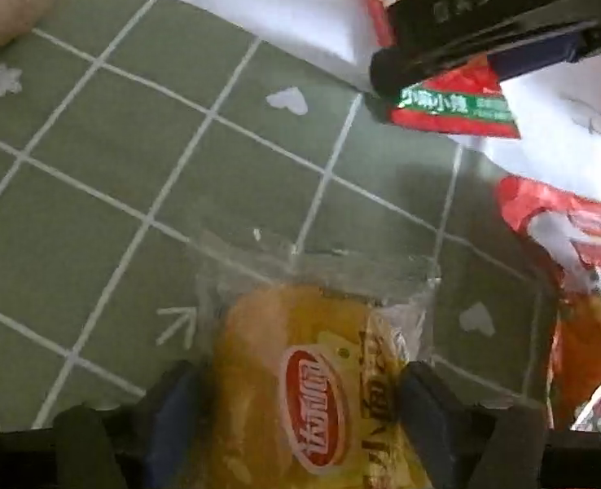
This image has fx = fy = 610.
Prompt: distance camera the surface at (558, 372)
Use centimetres. Tell me briefly.
Response: 19.2cm or so.

Prompt: distance camera the surface at (503, 19)
Use centimetres. Tell me briefly.
Response: 14.2cm or so.

Prompt: distance camera the surface at (511, 413)
Use centimetres. Tell me briefly.
Response: 9.7cm or so.

Prompt: distance camera the surface at (162, 150)
Use centimetres. Tell me briefly.
Response: 20.0cm or so.

Prompt: distance camera the surface at (71, 177)
Use centimetres. Tell me briefly.
Response: 18.4cm or so.

Prompt: distance camera the surface at (25, 450)
Use centimetres. Tell me briefly.
Response: 8.7cm or so.

